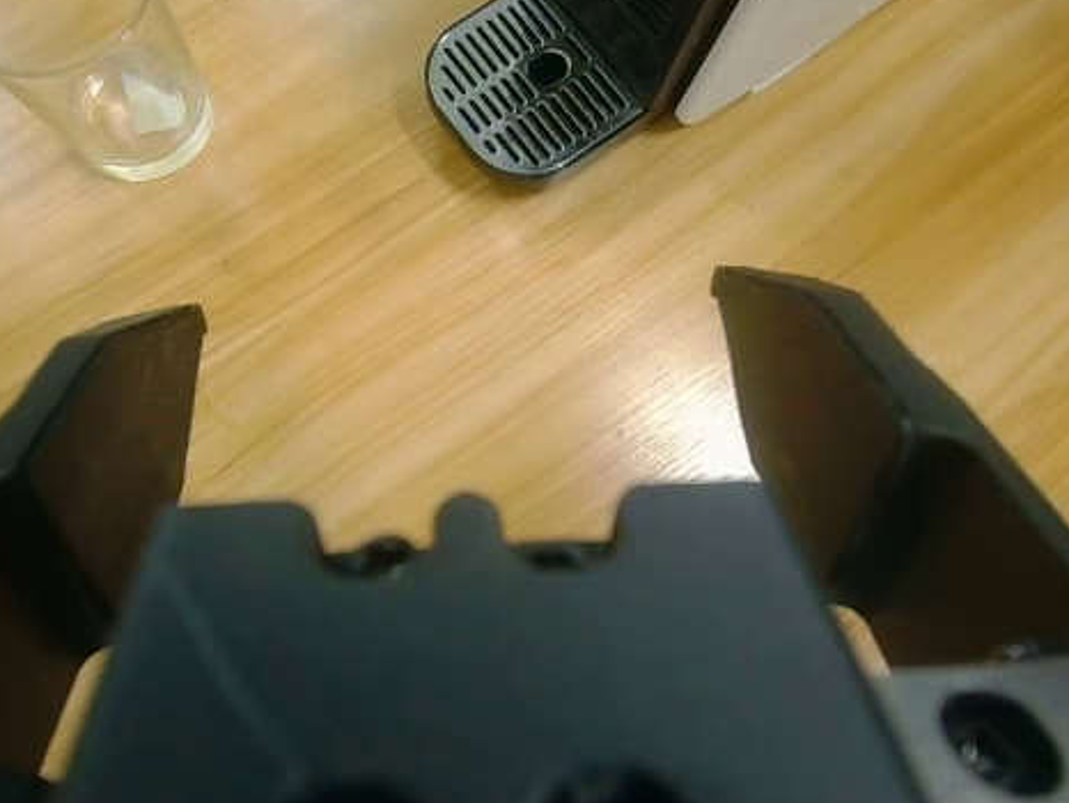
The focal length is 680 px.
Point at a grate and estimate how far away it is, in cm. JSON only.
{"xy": [521, 90], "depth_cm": 29.9}
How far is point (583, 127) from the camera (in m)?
0.296
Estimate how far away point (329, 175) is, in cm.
31.2
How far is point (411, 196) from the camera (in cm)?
31.1
